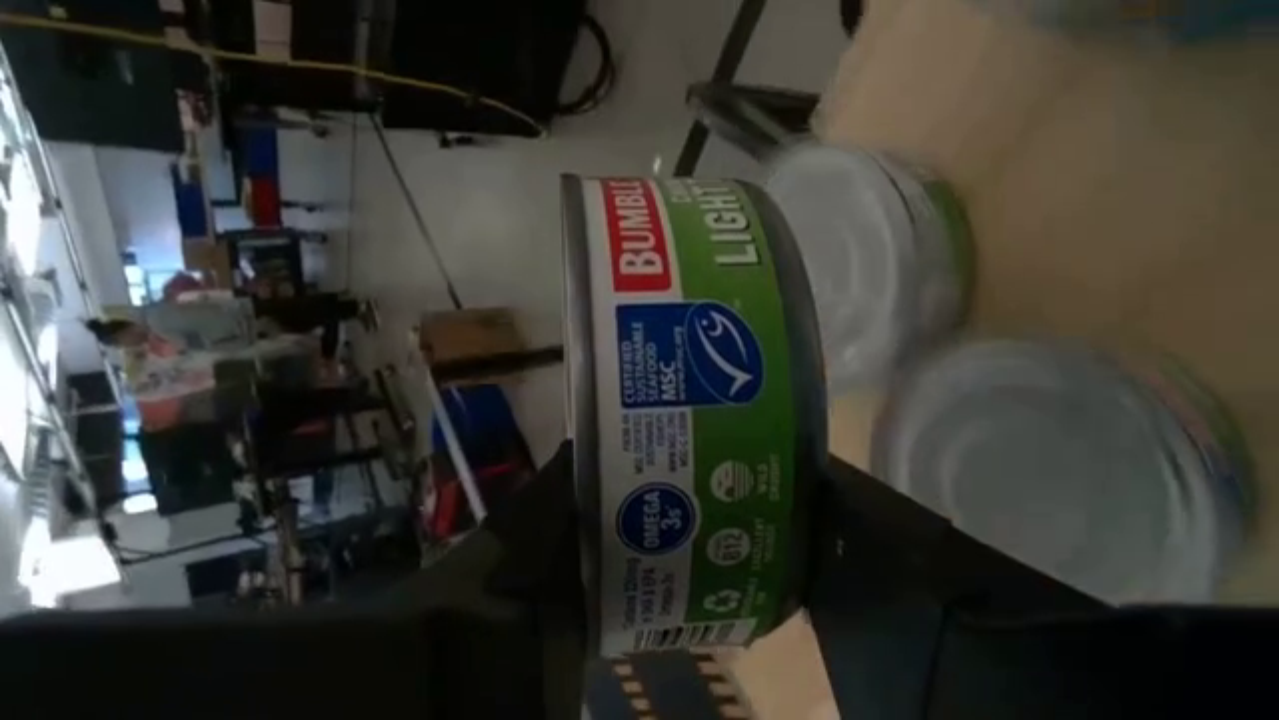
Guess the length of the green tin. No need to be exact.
7cm
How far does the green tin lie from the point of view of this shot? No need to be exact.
8cm
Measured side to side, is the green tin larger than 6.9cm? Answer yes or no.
no
